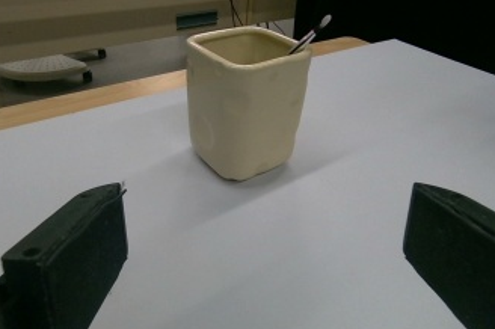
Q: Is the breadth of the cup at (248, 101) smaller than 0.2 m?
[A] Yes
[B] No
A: A
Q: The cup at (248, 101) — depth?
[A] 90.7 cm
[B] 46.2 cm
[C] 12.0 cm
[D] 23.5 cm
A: D
